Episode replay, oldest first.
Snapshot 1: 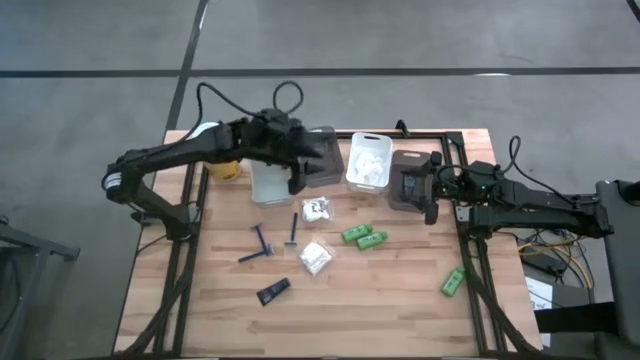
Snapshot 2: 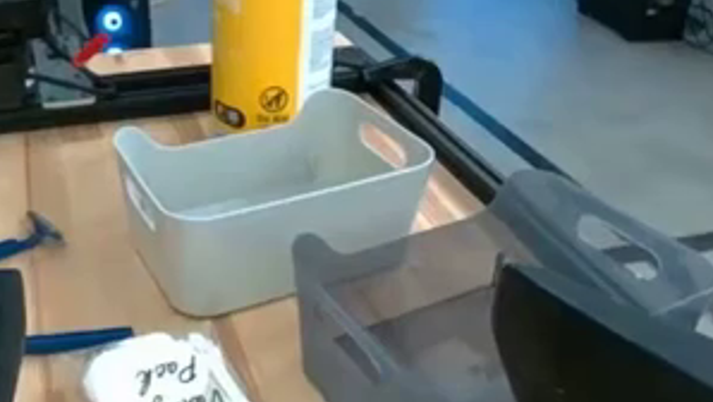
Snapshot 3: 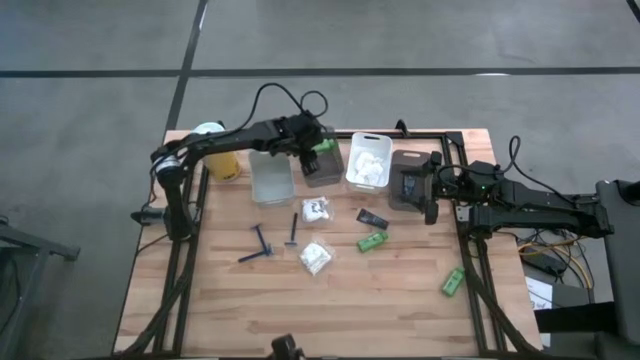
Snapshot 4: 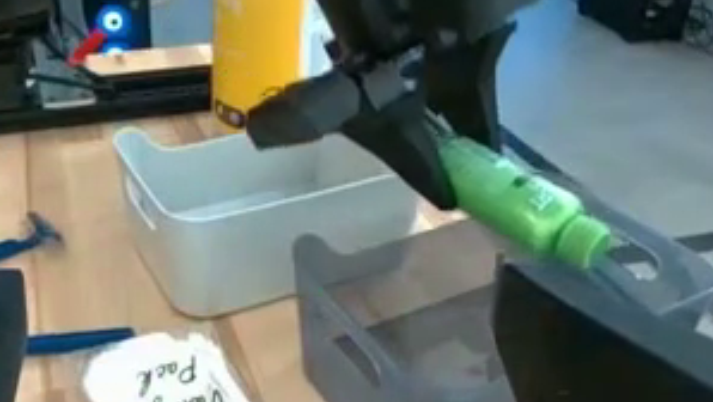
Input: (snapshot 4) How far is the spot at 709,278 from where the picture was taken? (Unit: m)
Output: 0.44
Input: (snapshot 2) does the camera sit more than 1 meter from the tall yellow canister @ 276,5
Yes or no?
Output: no
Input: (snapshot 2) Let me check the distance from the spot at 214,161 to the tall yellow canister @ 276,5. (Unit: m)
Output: 0.13
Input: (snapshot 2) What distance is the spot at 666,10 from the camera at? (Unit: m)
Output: 3.74
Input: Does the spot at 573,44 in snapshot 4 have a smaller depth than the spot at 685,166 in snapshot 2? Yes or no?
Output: no
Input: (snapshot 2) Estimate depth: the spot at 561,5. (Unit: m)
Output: 4.16
